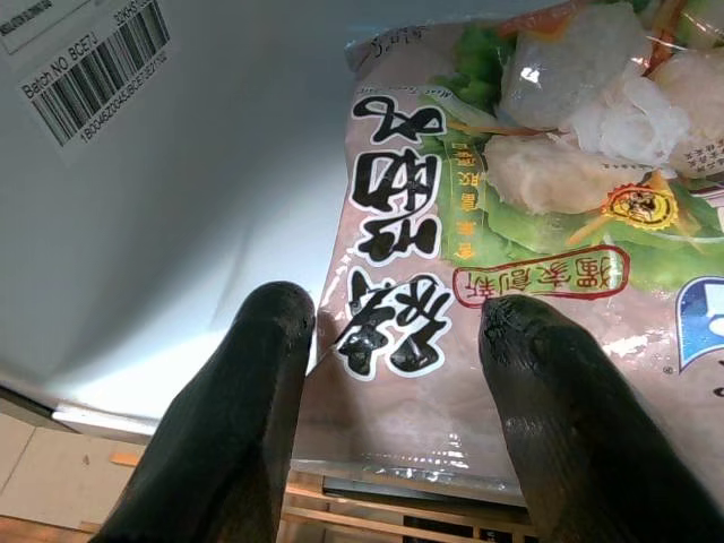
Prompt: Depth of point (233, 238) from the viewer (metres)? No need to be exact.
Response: Around 0.15 m

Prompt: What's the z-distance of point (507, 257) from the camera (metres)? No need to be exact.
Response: Around 0.12 m

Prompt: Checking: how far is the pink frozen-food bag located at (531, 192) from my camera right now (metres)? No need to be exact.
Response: Around 0.12 m

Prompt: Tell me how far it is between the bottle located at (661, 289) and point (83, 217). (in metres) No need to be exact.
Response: No bottle in view

